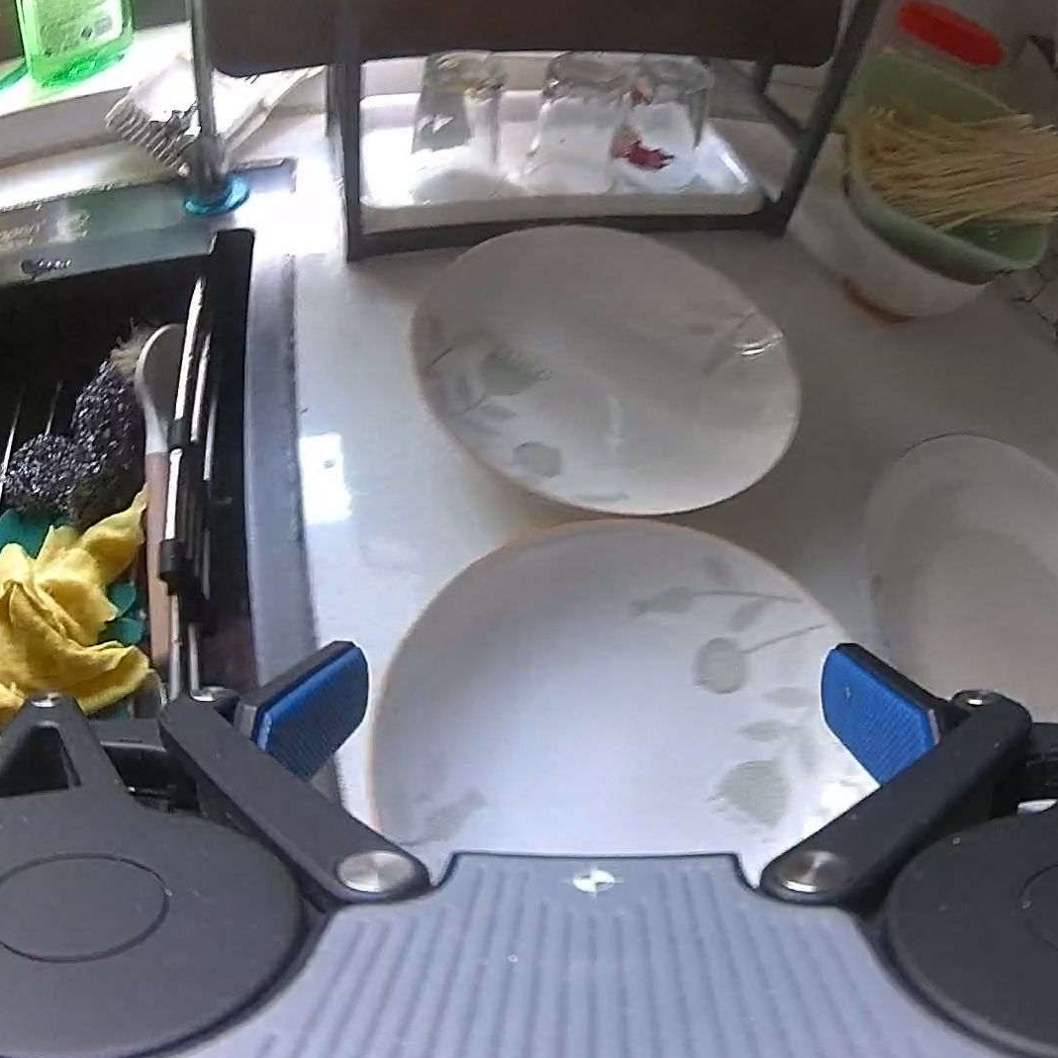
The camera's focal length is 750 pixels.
1. I'm wondering whether the plate at pixel (600, 368) is less wide than 11 cm. (yes/no)
No.
2. Estimate depth: the plate at pixel (600, 368).
About 37.7 cm.
